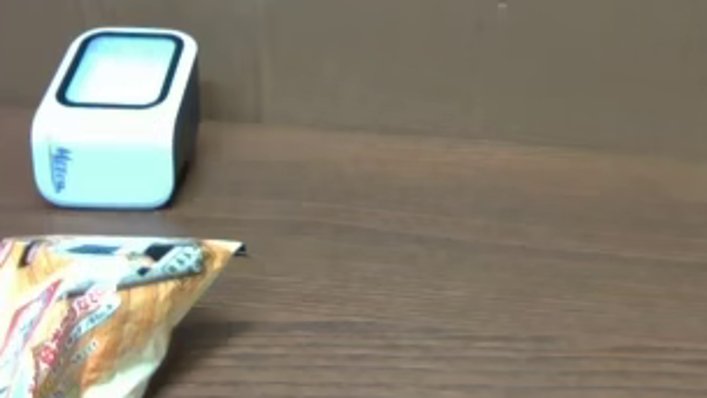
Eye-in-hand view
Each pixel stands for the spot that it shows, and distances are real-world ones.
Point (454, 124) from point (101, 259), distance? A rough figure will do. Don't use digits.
thirty-five centimetres
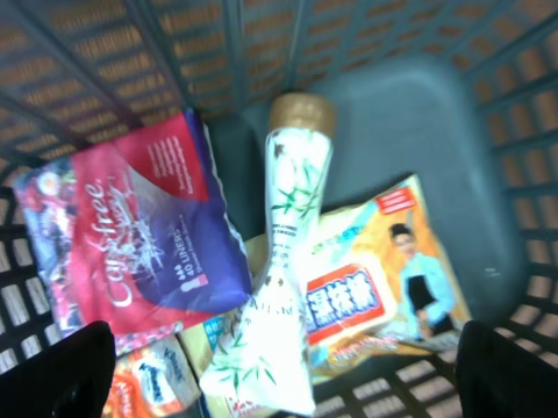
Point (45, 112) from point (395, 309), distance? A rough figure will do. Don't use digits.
twenty-five centimetres
